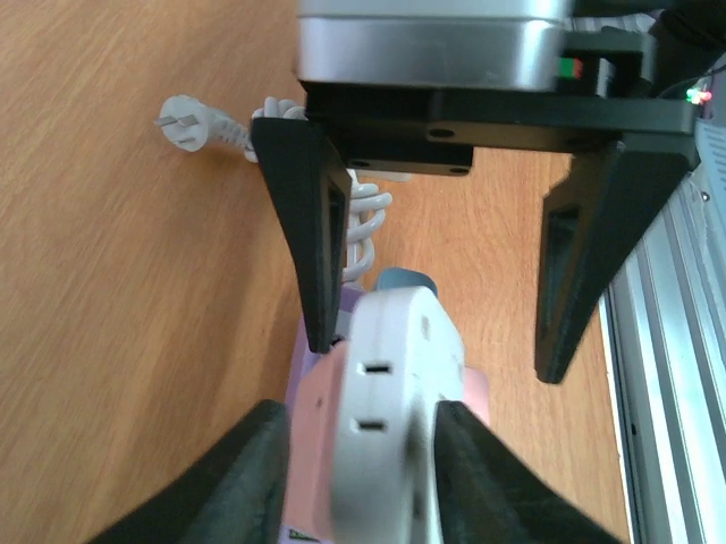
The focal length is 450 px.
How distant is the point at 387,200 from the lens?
0.851ft

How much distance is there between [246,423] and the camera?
7.9 cm

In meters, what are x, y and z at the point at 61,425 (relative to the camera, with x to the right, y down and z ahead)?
(-0.141, 0.074, 0.208)

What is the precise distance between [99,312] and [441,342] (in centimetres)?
19.8

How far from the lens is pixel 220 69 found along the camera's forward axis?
352 mm

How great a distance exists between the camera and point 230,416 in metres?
0.223

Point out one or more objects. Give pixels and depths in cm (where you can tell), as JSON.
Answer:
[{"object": "loose plug", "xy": [184, 120], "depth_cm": 27.3}, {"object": "coiled white cable", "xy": [365, 217]}, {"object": "white plug", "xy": [403, 387], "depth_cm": 10.0}, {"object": "pink socket", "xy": [323, 421]}]

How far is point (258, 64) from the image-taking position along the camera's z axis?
363mm

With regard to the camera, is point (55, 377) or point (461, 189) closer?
point (55, 377)

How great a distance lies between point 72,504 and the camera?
0.193m

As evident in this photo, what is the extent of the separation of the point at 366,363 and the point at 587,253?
0.233 feet

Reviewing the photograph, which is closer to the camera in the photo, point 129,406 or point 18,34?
point 129,406

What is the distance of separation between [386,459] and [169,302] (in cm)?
19.2

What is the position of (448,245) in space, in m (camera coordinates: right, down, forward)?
(0.060, -0.016, 0.301)

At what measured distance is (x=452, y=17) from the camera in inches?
2.55

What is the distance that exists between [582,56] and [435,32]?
0.073 m

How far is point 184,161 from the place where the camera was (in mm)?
299

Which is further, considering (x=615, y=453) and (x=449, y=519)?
(x=615, y=453)
